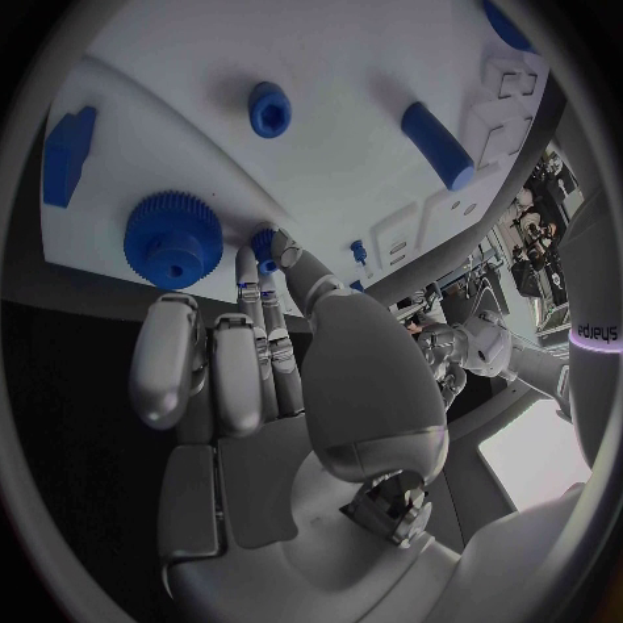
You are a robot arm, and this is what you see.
The distance between the lens and the surface at (x=262, y=249) is 4.5 inches.
From the lens, the surface at (x=339, y=178) is about 3.7 inches away.
Of the surface at (x=229, y=295) and the surface at (x=343, y=226), the camera is farther from the surface at (x=229, y=295).
The camera depth at the surface at (x=368, y=162) is 3.4 inches.
Looking through the camera, the surface at (x=247, y=233) is about 4.4 inches away.
From the viewpoint of this photo, the surface at (x=459, y=255) is 15.5 inches away.
Straight-line distance, the surface at (x=459, y=255) to the surface at (x=343, y=226): 18.5 inches.
